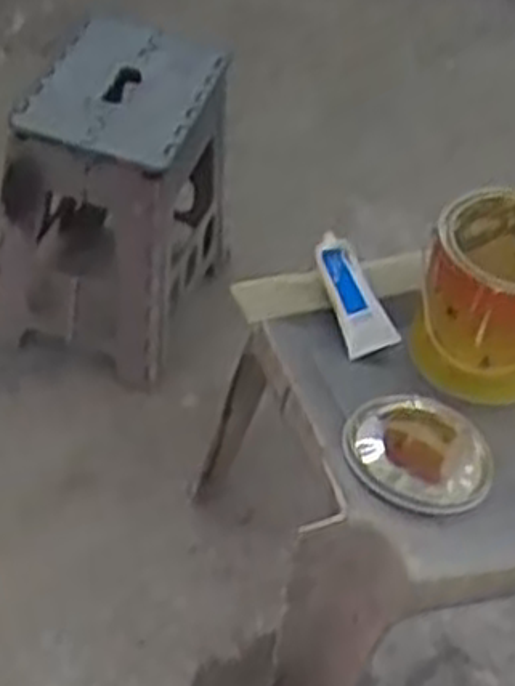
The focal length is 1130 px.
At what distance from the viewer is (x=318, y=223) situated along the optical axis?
6.787 ft

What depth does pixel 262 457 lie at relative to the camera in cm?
162.6

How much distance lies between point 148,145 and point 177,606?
23.96 inches

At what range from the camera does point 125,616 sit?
1463 mm

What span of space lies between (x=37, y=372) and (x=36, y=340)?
0.170 ft

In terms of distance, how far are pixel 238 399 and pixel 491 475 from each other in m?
0.384

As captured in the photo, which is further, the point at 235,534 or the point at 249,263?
the point at 249,263

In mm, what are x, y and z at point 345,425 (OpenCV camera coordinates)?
(90, 84, 1146)

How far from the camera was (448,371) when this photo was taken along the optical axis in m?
1.232

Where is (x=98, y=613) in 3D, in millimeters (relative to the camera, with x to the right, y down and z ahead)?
(-210, 356, 1457)

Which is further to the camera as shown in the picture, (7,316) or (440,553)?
(7,316)

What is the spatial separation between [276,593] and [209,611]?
0.095m

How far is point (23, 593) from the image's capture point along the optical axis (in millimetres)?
1433

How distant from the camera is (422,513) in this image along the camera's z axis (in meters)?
1.072

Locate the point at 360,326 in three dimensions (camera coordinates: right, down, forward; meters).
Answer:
(0.111, -0.017, 1.234)

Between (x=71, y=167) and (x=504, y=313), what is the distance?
2.000ft

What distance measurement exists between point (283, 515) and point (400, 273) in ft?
1.656

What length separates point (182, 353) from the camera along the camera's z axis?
178.0 cm

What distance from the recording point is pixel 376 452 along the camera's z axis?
1.137m

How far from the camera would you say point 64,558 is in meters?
1.477

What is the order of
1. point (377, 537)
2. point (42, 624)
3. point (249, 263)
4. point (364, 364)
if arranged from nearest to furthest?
point (377, 537), point (364, 364), point (42, 624), point (249, 263)

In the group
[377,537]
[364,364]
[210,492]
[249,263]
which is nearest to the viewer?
[377,537]

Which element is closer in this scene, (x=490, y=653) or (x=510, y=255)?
(x=510, y=255)
